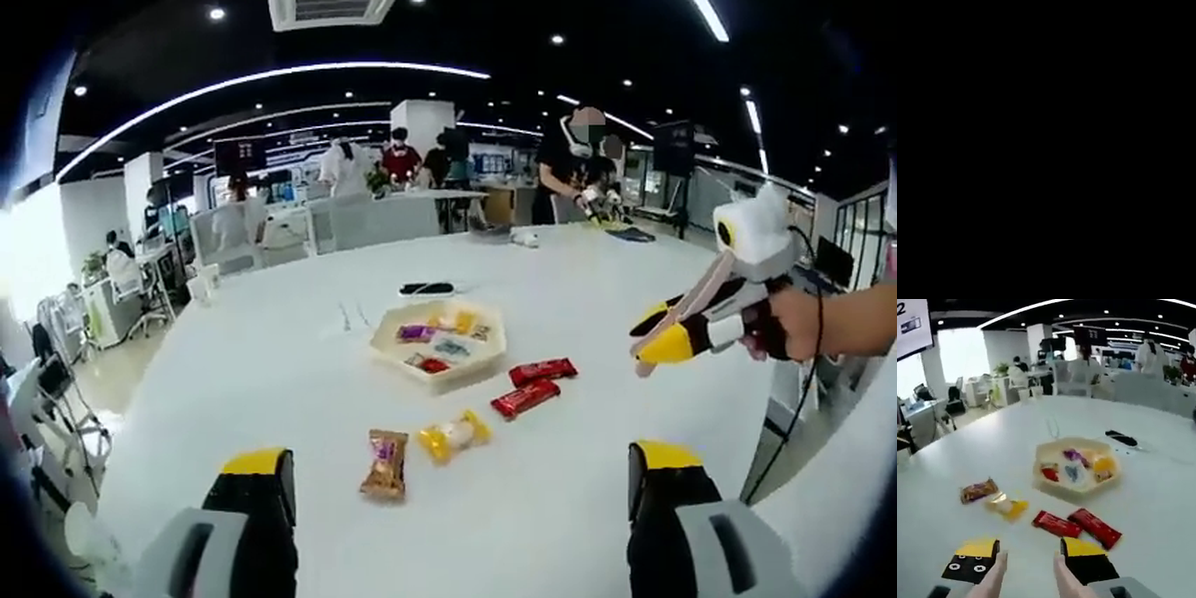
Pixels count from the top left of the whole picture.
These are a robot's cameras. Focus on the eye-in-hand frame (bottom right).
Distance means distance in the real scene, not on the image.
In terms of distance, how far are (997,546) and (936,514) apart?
296 mm

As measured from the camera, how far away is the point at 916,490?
1.179 feet

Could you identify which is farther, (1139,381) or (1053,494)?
(1139,381)

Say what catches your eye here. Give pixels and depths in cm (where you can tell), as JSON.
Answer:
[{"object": "tray", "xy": [1079, 468], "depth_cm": 37.7}, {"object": "brown packet", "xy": [979, 491], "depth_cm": 33.4}, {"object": "yellow snack", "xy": [1009, 507], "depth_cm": 29.4}, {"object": "white tabletop", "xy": [1189, 501]}]

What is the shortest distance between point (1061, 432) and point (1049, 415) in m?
0.198

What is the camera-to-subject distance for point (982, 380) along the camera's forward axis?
4143 millimetres

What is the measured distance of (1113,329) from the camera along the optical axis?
16.456 feet

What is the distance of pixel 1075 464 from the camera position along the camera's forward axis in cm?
39.0

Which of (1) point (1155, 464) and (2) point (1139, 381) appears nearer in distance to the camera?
(1) point (1155, 464)

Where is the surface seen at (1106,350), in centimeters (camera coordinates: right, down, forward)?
(238.2, -379.5, 557.5)

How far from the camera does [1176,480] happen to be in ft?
1.090

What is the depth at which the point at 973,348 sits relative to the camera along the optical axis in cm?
455.6

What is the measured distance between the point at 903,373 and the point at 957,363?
1.724m

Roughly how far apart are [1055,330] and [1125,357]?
3038 mm

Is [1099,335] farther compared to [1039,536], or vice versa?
[1099,335]

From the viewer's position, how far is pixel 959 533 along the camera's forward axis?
0.253 meters

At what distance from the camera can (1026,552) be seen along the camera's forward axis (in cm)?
22.5

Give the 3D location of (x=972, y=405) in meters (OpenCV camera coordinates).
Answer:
(-2.069, -1.254, 4.462)
